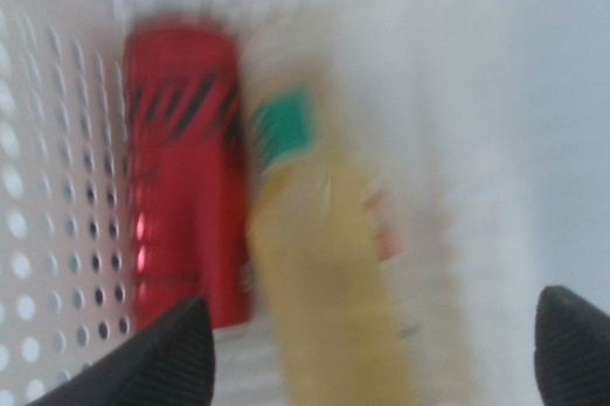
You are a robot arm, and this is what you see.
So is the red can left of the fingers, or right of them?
left
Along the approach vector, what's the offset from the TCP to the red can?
13.8 cm
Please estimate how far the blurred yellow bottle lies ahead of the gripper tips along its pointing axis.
9.6 cm
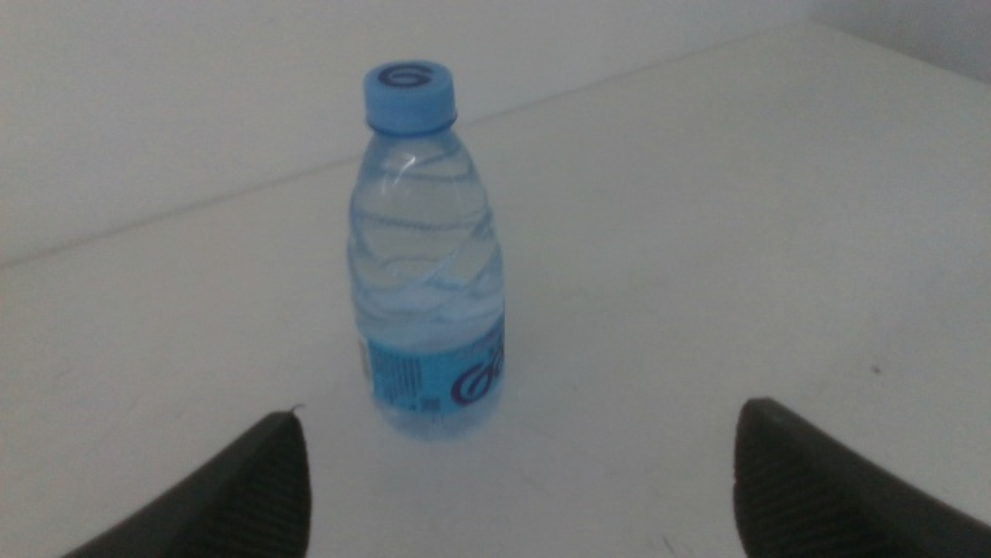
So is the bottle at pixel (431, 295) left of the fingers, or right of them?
left
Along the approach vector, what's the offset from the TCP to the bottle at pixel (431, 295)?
16.0 cm
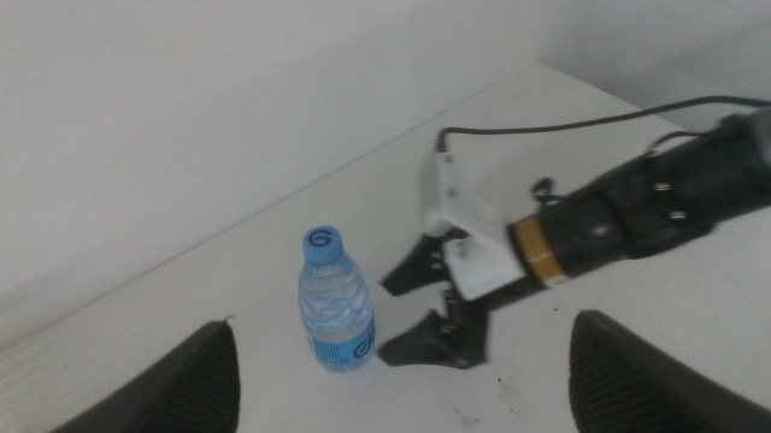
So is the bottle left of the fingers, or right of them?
left
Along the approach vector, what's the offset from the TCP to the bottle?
30.1 cm
